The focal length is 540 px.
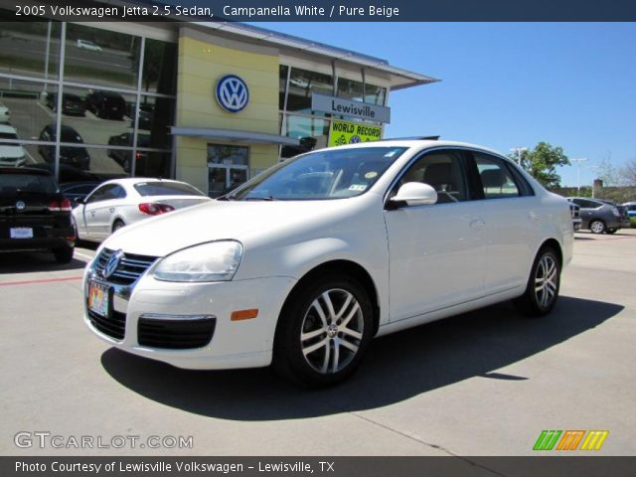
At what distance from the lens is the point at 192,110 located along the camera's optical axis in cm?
1870

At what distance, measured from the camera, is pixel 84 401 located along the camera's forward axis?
3.26 meters

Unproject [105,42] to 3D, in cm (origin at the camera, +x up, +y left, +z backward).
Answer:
(632, 684, -1745)

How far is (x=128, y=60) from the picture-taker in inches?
714

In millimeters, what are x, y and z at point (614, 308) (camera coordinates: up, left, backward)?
(-787, -3332, -6086)

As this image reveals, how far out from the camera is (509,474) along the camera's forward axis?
252cm

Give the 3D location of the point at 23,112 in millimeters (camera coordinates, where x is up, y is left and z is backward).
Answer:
(3764, 8821, -16219)

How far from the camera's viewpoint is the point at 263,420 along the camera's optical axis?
302 centimetres

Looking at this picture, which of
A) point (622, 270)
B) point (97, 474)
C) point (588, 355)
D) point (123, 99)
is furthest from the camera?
point (123, 99)

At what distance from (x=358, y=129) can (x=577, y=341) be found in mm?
18287

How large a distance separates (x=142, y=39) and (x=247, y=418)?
1773 cm

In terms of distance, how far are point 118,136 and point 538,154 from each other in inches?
2389

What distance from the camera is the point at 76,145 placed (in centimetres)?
1722

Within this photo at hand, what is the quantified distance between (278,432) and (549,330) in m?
3.19

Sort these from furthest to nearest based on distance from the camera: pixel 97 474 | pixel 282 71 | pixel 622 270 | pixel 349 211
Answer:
1. pixel 282 71
2. pixel 622 270
3. pixel 349 211
4. pixel 97 474

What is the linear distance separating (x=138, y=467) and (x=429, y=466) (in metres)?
1.37

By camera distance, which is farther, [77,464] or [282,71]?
[282,71]

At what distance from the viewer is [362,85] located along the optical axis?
24.8 meters

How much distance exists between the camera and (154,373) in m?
3.72

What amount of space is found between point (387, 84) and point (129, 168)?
42.7 feet

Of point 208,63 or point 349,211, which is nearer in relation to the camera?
point 349,211

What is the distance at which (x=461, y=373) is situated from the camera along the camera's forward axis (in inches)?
151

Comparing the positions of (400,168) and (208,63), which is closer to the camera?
(400,168)
